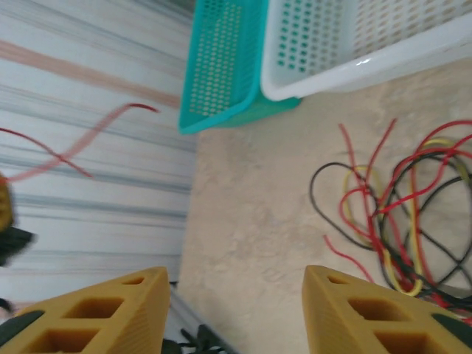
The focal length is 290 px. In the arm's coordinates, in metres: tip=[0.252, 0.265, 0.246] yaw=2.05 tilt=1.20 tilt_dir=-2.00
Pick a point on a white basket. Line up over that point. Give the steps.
White basket: at (325, 44)
Spot straight below the gripper: right of the picture
Error right in the picture ≈ -0.087 m
Error up in the picture ≈ 0.266 m
Picture right, in the arm's axes = (cos(yaw), sin(yaw)) = (cos(2.05), sin(2.05)) = (-0.461, 0.887)
Picture up, in the arm's axes = (-sin(yaw), cos(yaw)) = (-0.887, -0.461)
Move = error right × picture right + error up × picture up = -0.087 × (-0.461, 0.887) + 0.266 × (-0.887, -0.461) = (-0.196, -0.200) m
Goal = tip + move = (0.252, 0.265) + (-0.196, -0.200) = (0.056, 0.065) m
Distance to move = √((-0.196)² + (-0.200)²) = 0.280 m
Lined up to begin with (within 0.02 m)? 0.280 ≥ 0.02, so no
